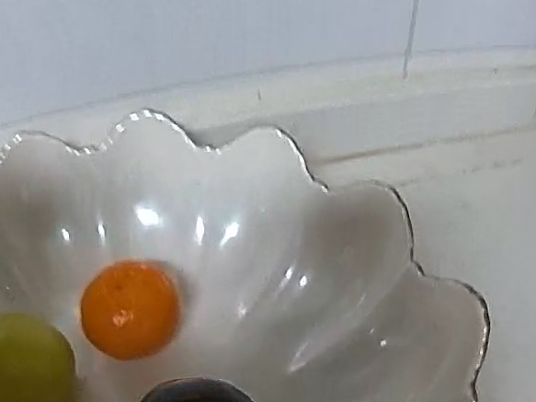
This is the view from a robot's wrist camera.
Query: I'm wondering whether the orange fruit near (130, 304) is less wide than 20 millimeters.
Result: no
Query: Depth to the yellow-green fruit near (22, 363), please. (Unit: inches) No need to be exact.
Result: About 9 inches.
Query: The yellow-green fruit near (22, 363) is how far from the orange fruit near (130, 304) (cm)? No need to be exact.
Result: ~5 centimeters
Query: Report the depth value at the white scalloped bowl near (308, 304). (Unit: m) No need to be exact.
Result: The camera is 0.25 meters from the white scalloped bowl near (308, 304).
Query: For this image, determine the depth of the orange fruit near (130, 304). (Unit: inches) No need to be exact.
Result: Maybe 10 inches.
